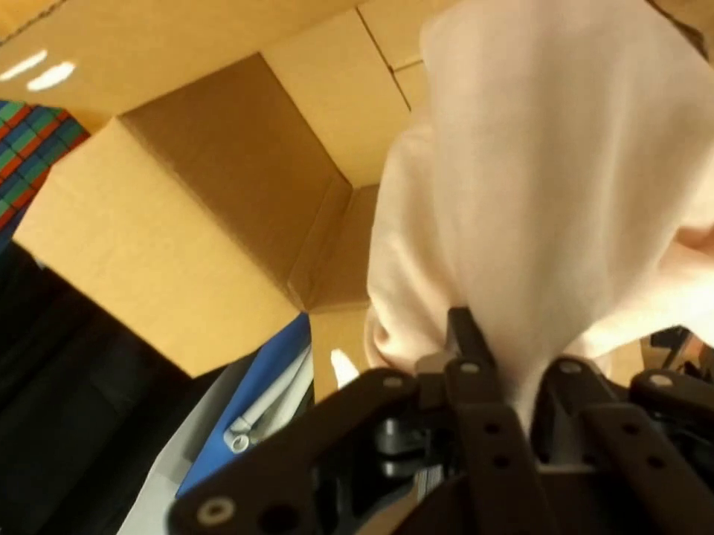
Query: What is the distance between the camera and pixel (612, 92)? (in cm) Roughly is fine.
Result: The depth is 13 cm.
Query: What's the front-to-back distance from pixel (90, 255) to pixel (368, 71), relative to the camera? (in cm) Roughly is fine.
Result: That's about 8 cm.
Query: Between pixel (364, 62) and pixel (33, 172), how much farther out is the latter? (in cm) Roughly is fine.
Result: Roughly 38 cm.
